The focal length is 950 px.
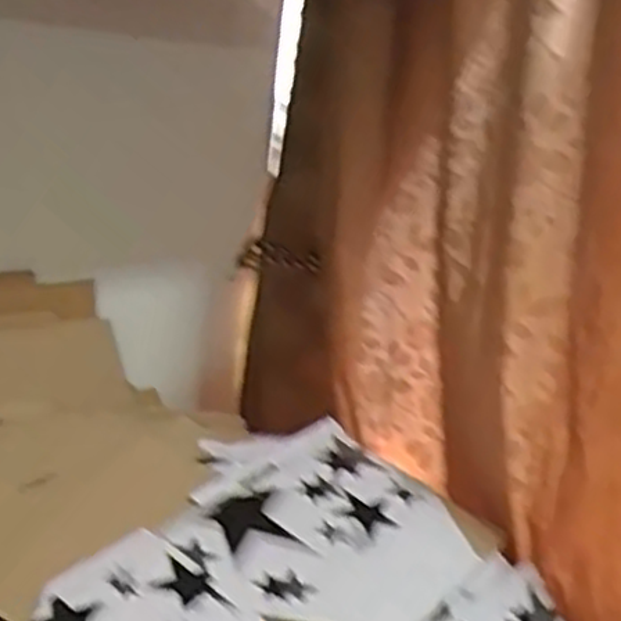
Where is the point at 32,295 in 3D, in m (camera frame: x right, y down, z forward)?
(-0.302, -0.016, 1.001)

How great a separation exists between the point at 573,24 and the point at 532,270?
7.78 inches

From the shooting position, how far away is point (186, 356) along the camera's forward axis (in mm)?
1162

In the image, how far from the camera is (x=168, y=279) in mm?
1112

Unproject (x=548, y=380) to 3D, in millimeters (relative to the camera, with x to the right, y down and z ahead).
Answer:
(198, 60, 845)

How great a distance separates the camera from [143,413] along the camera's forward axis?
3.174 ft

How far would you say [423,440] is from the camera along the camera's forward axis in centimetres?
107.0

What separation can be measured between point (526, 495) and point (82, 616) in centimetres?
40.9

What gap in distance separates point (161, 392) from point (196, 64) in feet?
1.278

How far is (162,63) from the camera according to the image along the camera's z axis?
103.5 cm

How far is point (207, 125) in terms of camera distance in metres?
1.116

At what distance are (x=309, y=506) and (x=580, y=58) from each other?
0.430m

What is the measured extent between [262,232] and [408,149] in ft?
0.815

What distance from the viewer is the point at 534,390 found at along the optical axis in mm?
845

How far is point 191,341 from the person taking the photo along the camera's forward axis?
116.2cm

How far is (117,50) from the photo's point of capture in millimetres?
980

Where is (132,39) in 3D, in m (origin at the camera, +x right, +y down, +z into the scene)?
(-0.189, -0.285, 0.988)
